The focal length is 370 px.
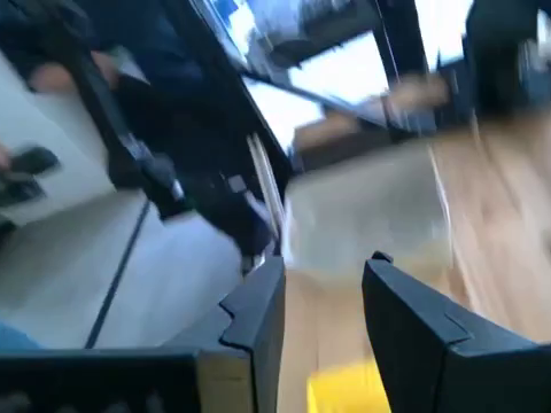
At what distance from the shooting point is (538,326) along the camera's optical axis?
35.9 centimetres

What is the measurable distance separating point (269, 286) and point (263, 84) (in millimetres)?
548

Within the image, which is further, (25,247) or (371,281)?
(25,247)

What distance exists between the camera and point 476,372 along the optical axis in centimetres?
5.1

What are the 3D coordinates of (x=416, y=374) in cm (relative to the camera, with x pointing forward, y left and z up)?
(7.0, -2.7, -3.2)

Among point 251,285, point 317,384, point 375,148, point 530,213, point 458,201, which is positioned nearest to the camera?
point 251,285

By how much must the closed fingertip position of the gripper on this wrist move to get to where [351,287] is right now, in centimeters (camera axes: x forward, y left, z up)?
(38.5, -8.7, -8.9)

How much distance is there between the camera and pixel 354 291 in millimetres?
487

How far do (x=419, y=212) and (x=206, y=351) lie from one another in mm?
529

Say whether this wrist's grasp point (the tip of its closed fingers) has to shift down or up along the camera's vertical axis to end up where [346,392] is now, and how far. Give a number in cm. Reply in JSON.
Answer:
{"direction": "down", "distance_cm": 16.8}

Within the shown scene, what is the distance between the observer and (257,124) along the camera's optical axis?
1.910 feet

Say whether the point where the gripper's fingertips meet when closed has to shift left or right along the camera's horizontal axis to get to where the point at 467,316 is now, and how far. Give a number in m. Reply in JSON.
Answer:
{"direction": "right", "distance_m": 0.021}

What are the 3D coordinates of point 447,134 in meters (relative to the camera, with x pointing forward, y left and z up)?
(0.613, -0.289, 0.121)

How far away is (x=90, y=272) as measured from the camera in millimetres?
2455

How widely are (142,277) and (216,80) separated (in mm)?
1800

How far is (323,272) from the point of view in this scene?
1.732ft

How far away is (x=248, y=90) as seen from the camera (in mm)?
556

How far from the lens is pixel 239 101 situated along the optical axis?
56.8cm

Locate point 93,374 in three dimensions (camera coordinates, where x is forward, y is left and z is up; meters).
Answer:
(0.035, 0.017, -0.016)

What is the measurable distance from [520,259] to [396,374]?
42.3 centimetres

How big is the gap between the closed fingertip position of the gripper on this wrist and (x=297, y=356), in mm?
389

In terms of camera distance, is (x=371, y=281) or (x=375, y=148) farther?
(x=375, y=148)

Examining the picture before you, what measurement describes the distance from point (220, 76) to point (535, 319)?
497 millimetres

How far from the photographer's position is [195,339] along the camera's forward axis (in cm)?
6.0

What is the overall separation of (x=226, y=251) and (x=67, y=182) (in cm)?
203.8

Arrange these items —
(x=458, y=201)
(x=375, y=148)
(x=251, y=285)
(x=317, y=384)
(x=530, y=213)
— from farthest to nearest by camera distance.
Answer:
(x=375, y=148), (x=458, y=201), (x=530, y=213), (x=317, y=384), (x=251, y=285)

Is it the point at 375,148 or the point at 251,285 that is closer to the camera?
the point at 251,285
